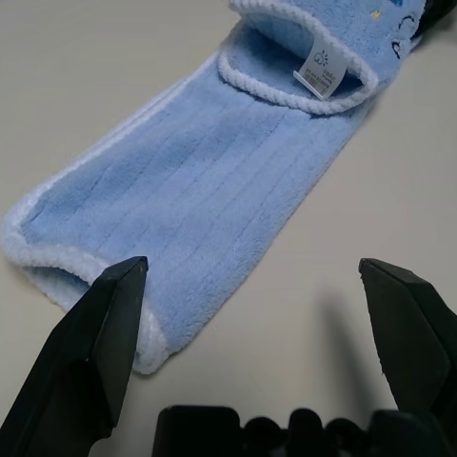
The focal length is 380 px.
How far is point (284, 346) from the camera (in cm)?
12.7
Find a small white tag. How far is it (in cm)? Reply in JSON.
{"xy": [322, 71], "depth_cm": 15.8}
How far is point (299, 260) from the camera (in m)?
0.146
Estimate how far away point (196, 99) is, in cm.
16.5
